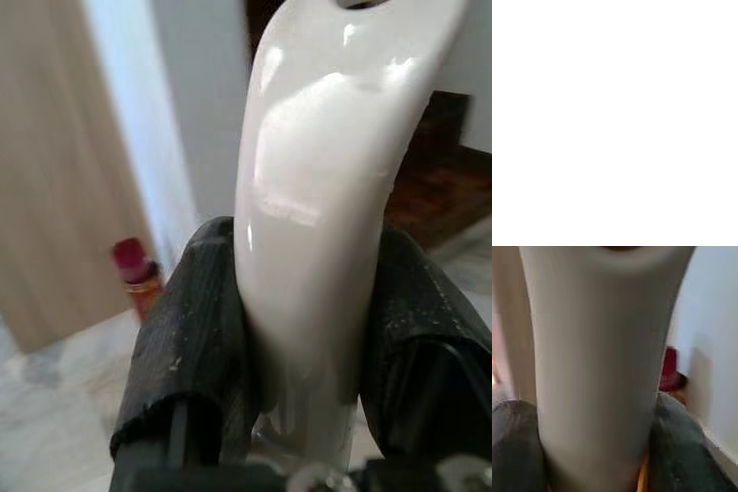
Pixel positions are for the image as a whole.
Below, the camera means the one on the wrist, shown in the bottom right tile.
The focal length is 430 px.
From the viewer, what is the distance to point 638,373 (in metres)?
0.067

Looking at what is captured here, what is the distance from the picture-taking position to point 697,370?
1.108 meters

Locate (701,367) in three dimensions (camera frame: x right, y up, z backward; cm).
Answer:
(20.7, 0.2, -108.9)

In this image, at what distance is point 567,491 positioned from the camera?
76 millimetres

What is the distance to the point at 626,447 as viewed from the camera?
7.3 centimetres

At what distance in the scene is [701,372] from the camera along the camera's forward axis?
43.15 inches

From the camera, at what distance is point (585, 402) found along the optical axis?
67 mm

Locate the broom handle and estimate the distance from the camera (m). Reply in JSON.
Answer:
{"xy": [598, 375], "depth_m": 0.064}

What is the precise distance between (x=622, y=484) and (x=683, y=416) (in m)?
0.021

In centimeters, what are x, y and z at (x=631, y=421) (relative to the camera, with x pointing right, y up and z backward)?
(0.3, -0.9, -7.1)

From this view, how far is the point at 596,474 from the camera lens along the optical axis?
0.074 metres

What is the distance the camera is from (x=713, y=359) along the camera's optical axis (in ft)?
3.403
